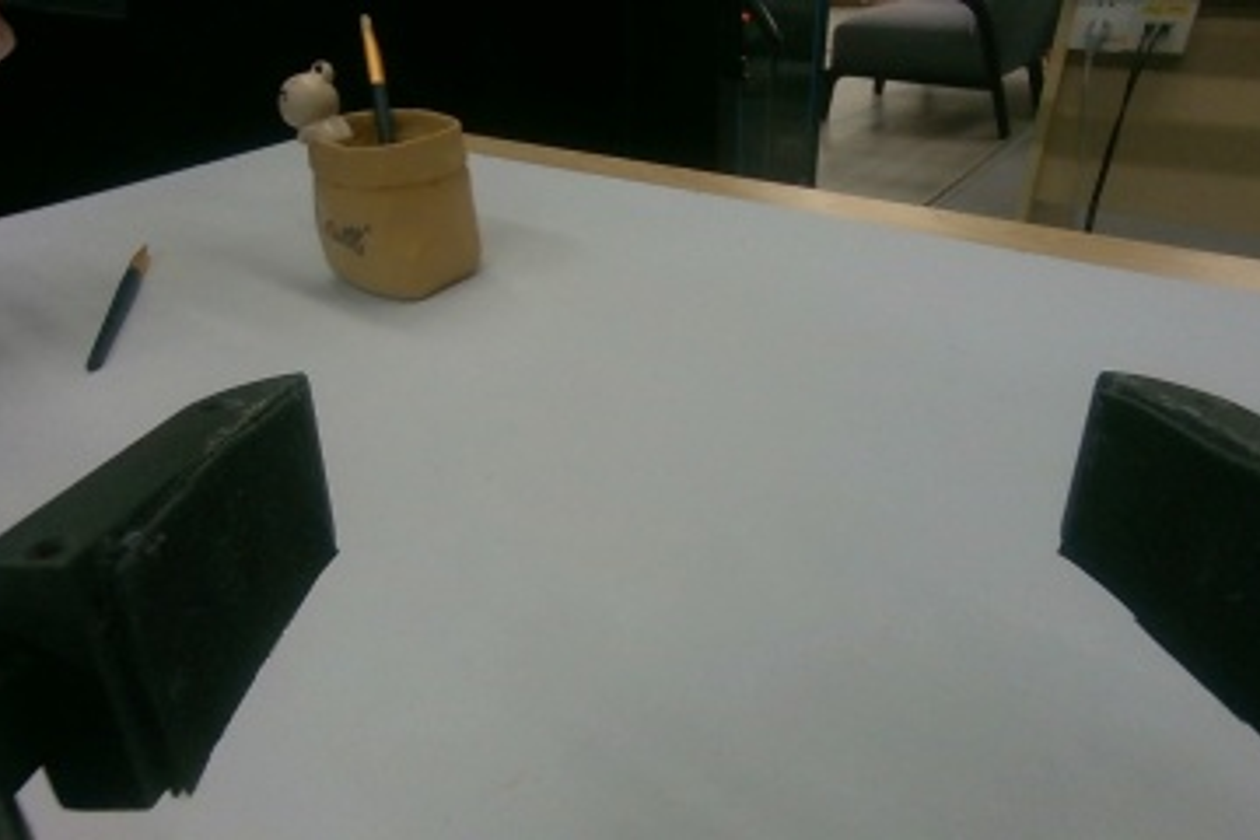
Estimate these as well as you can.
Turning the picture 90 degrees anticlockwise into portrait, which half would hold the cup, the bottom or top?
Bottom
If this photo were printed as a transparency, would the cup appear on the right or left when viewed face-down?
Right
